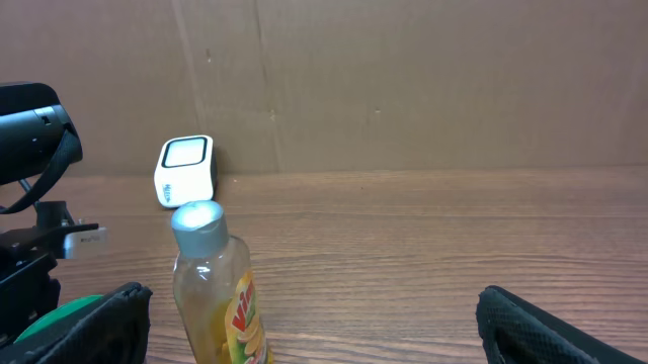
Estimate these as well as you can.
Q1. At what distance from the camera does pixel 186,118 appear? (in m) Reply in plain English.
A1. The range from the camera to pixel 186,118 is 0.639 m.

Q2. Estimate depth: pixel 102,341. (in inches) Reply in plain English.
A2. Relative to the camera, pixel 102,341 sits at a depth of 2.9 in.

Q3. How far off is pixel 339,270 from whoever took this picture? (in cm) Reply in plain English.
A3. The estimated depth of pixel 339,270 from the camera is 38.4 cm.

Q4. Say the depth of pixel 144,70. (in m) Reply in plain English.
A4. Pixel 144,70 appears at a camera distance of 0.606 m.

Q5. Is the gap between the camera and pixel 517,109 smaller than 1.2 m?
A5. Yes.

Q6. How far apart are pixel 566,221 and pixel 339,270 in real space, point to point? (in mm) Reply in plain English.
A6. A string stretched from pixel 566,221 to pixel 339,270 would measure 318 mm.

